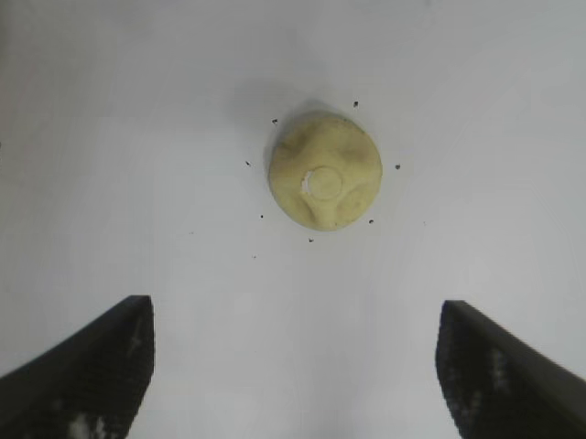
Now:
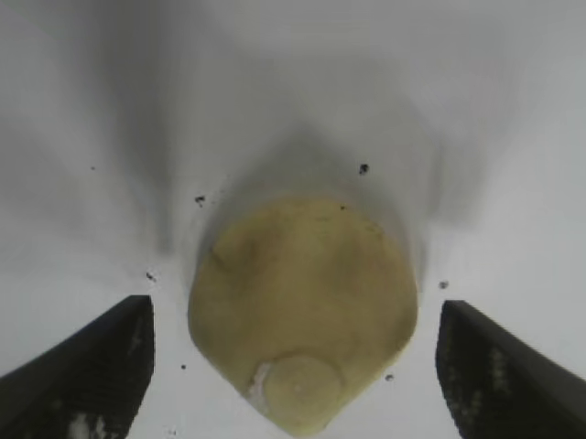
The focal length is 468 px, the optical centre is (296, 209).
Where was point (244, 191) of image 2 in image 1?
[296, 117]
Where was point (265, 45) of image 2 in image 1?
[307, 45]
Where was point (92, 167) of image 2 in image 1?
[223, 106]
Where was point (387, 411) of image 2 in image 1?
[371, 240]
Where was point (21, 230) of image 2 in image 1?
[186, 138]
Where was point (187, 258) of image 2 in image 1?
[266, 153]
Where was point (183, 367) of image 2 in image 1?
[261, 216]
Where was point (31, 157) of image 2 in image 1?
[194, 101]
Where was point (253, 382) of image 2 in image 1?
[303, 179]
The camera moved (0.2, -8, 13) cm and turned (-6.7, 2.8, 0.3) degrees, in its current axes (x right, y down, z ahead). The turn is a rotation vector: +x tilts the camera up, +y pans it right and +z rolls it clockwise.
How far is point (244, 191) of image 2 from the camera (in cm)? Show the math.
In image 1: (296, 117)
Lens distortion: small
With the camera's turn undone = (296, 117) rotated by (6.7, -2.8, -0.3) degrees = (272, 58)
Parallax in y = 58 − 191 = -133 px
Pixels from centre = 58 − 209 = -151 px
Depth = (focal length × move down − pixels from centre × move ahead) / parallax = (468 × (-8) − (-151) × 13) / (-133) = (-3744 − (-1963)) / (-133) = -1781 / (-133) = 13.4 cm
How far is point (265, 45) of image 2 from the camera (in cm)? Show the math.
In image 1: (307, 45)
Lens distortion: small
With the camera's turn undone = (307, 45) rotated by (6.7, -2.8, -0.3) degrees = (283, -19)
Parallax in y = -19 − 45 = -64 px
Pixels from centre = -19 − 209 = -228 px
Depth = (focal length × move down − pixels from centre × move ahead) / parallax = (468 × (-8) − (-228) × 13) / (-64) = (-3744 − (-2964)) / (-64) = -780 / (-64) = 12.2 cm
